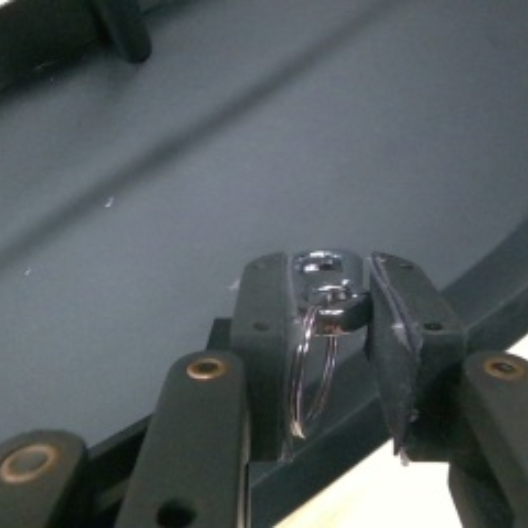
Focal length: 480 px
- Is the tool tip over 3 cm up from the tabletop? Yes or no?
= yes
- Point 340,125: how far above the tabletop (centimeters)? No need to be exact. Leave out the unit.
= 0
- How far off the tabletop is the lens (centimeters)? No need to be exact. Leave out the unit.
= 16
